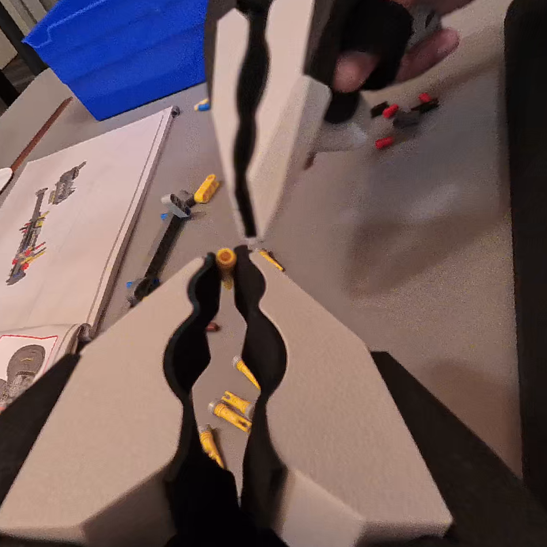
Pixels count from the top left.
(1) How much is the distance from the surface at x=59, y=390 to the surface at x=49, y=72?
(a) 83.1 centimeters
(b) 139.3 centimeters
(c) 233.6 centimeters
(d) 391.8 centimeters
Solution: a
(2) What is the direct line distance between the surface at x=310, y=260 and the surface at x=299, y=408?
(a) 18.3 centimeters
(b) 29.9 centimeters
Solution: a
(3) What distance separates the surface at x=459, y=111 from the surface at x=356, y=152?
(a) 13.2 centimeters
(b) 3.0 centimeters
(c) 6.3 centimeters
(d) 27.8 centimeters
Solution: c
